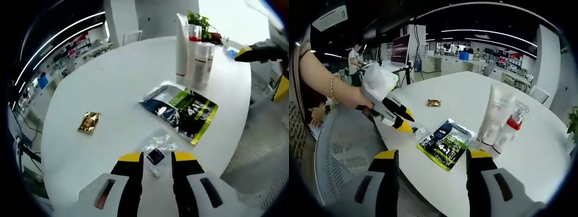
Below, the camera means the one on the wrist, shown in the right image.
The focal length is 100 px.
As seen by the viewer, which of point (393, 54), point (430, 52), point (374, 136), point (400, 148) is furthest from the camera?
point (430, 52)

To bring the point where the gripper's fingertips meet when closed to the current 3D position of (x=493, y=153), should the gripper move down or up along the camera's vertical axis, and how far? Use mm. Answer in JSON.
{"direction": "down", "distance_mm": 38}

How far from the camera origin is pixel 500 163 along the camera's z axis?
18.3cm

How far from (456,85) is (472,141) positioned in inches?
18.68

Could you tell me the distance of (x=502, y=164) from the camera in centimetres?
17.9

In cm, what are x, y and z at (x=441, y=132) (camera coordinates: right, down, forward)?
(2.8, 7.7, 29.3)

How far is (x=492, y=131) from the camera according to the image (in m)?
0.150

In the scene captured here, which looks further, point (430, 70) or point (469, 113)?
point (430, 70)

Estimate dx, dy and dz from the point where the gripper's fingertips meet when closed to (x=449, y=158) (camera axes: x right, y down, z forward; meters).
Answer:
(0.032, 0.074, 0.090)

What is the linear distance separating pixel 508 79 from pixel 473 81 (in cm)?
374.3

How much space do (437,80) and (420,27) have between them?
4.395 m

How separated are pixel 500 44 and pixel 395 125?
6.131 metres

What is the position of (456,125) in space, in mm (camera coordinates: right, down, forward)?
(84, 59, 321)

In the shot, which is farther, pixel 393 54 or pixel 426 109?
pixel 393 54

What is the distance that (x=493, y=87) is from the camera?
0.157 m

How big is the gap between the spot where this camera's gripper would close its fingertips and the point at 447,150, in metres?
0.129

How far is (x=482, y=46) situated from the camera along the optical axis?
401.1 cm

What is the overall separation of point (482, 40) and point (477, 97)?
577.4cm

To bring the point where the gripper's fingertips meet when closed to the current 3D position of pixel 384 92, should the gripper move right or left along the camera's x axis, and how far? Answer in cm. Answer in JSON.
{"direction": "left", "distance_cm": 11.0}

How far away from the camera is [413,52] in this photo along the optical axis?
3522mm

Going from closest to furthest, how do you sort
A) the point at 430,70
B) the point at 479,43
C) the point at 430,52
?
the point at 430,52
the point at 430,70
the point at 479,43

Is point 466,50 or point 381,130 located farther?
point 466,50

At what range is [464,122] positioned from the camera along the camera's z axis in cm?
33.9

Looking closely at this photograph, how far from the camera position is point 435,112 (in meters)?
0.388

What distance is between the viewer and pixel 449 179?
17.1 cm

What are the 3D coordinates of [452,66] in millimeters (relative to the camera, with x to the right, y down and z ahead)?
(610, -1240, 2592)

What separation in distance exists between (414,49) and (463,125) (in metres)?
4.169
